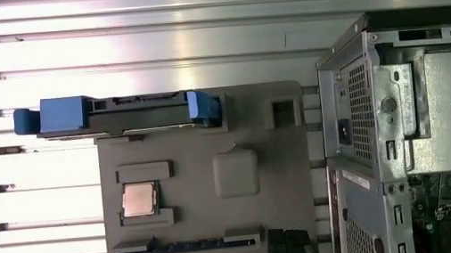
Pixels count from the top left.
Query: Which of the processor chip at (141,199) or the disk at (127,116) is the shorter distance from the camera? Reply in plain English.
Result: The processor chip at (141,199) and the disk at (127,116) differ in depth, and the closer of them is the disk.
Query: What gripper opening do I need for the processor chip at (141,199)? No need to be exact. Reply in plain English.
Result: The processor chip at (141,199) is roughly 3 centimetres across.
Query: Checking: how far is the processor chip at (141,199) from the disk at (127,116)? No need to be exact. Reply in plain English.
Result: Measured point to point, the processor chip at (141,199) and the disk at (127,116) are 16 centimetres apart.
